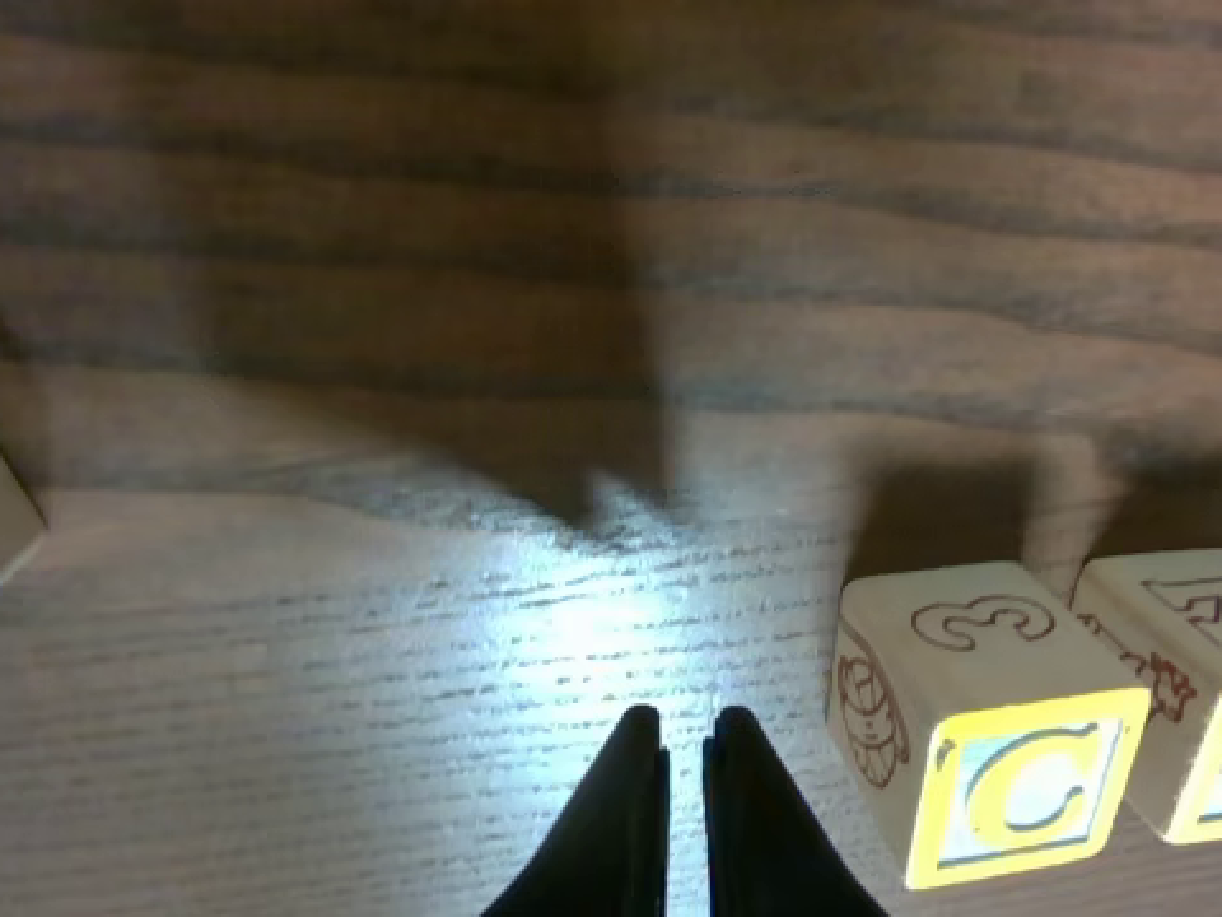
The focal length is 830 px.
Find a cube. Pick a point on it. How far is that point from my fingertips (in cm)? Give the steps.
Where the fingertips would meet: at (672, 752), depth ≈ 9.5 cm
Cube: at (989, 711), depth ≈ 9.8 cm
Forward = object depth − fingertip depth = 9.8 − 9.5 = 0.3 cm
Right of the fingertips ≈ 3.7 cm
Down from the fingertips ≈ -0.4 cm
Distance = √(forward² + right² + down²) = √(0.3² + 3.7² + (-0.4)²) = 3.7 cm
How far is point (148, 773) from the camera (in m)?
0.113
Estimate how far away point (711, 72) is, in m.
0.091
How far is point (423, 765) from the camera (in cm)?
12.2
